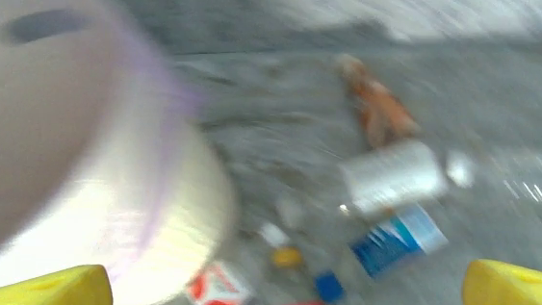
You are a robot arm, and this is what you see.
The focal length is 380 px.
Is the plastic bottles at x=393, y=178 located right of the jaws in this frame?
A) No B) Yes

B) Yes

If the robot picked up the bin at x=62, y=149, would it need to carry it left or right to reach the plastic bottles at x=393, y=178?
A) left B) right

B) right

